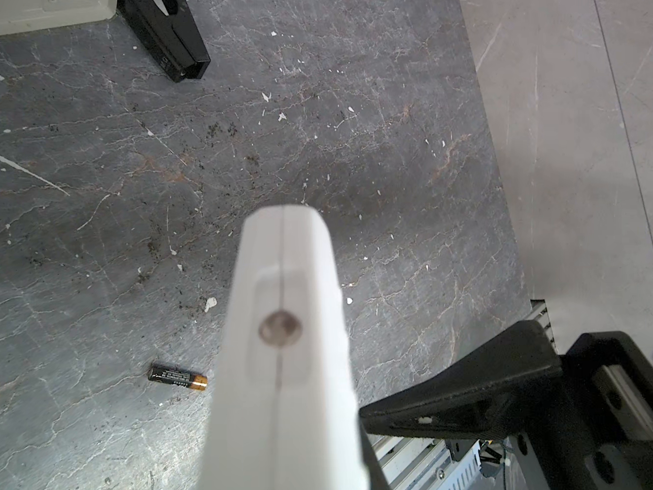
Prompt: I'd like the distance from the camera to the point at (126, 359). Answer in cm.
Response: Estimated at 23.4 centimeters.

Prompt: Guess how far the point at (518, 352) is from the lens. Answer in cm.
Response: Roughly 12.9 centimeters.

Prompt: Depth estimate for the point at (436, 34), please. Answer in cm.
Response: Somewhere near 60.4 centimeters.

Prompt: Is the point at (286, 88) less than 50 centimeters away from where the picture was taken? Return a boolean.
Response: true

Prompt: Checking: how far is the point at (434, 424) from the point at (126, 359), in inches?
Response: Straight line: 8.4 inches.

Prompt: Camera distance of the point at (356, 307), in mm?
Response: Roughly 387 millimeters from the viewpoint.

